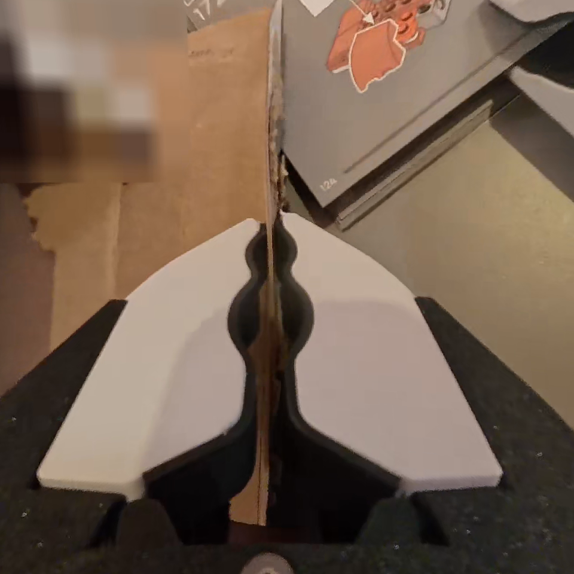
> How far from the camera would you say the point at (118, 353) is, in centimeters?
8 cm
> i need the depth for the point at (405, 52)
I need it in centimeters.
15 cm
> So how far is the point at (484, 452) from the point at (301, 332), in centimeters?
4 cm
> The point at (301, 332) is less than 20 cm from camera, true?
Yes
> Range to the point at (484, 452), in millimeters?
69 mm
